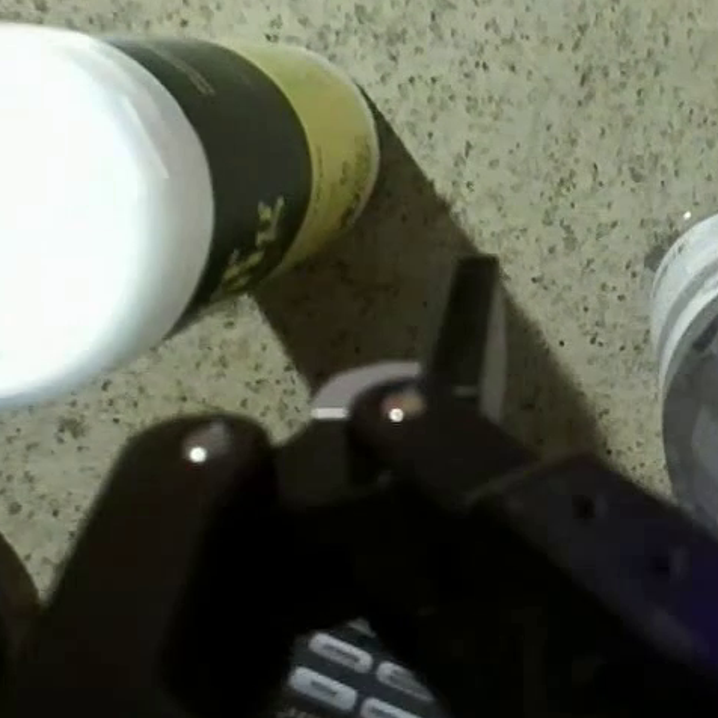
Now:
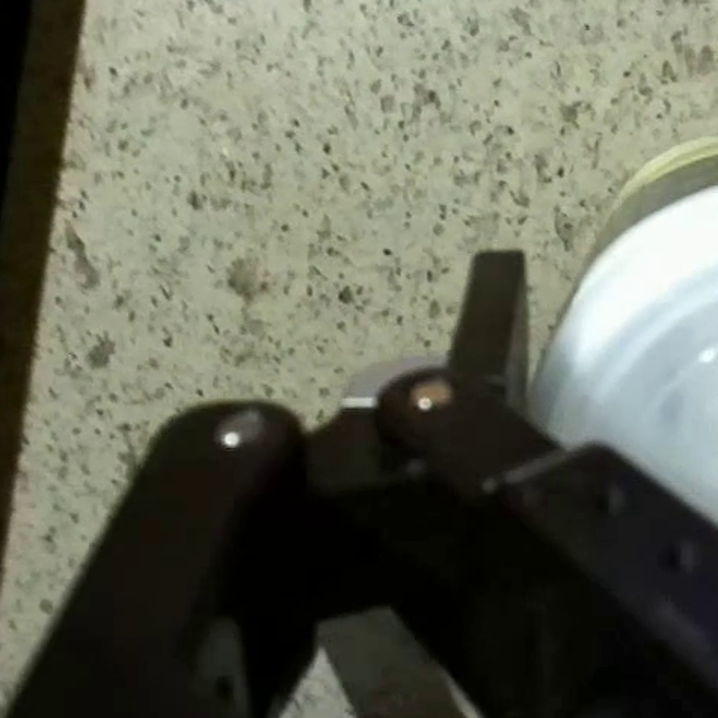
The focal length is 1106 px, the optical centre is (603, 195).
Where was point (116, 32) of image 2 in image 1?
out of view
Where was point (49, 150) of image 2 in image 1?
out of view
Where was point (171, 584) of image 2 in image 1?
on the gripper
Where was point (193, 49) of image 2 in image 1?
out of view
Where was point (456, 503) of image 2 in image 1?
on the gripper
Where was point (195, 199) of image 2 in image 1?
out of view
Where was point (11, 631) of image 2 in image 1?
out of view
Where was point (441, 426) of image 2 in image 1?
on the gripper
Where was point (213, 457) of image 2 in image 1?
on the gripper
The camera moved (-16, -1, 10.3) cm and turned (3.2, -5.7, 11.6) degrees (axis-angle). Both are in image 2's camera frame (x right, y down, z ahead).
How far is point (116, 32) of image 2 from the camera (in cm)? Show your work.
Same point in image 1: out of view, so can't triangulate
Depth by eye ≈ 36.8 cm
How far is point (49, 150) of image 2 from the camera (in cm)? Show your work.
Same point in image 1: out of view, so can't triangulate
Depth by eye ≈ 37.3 cm
